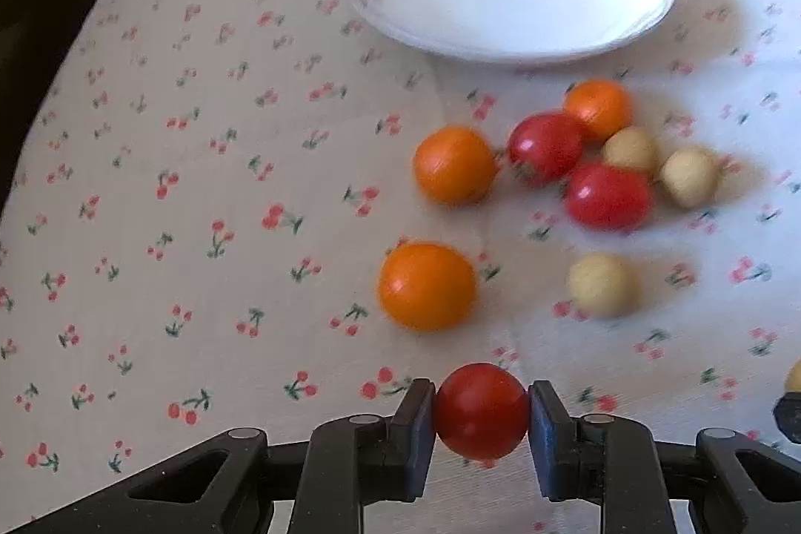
Imagine wiping the image blank with a sideways stroke beginning at the right border. Does the red round fruit @ (607, 199) vanish ahead of the centre point? Answer: yes
To tow the cherry-print cloth @ (213, 196) further from the centre of the photo, which side of it should the rope be tied to, left or right? Answer: left
A cursor meant for the small red tomato @ (480, 406) was placed on the red round fruit @ (607, 199) by mistake. Which direction, as seen in this photo, corrects it: left or right? Answer: left
To make the red round fruit @ (607, 199) as far from the camera as the small red tomato @ (480, 406), which way would the red round fruit @ (607, 199) need to move, toward the camera or away from the camera? Answer: toward the camera
Say someone nudges the cherry-print cloth @ (213, 196) straight toward the middle of the picture. Would it slide right or left? Answer: right
If the small red tomato @ (480, 406) and the red round fruit @ (607, 199) were slid sideways until both sat on one line of sight from the camera, which would block the view of the other, the red round fruit @ (607, 199) or the small red tomato @ (480, 406)? Answer: the small red tomato
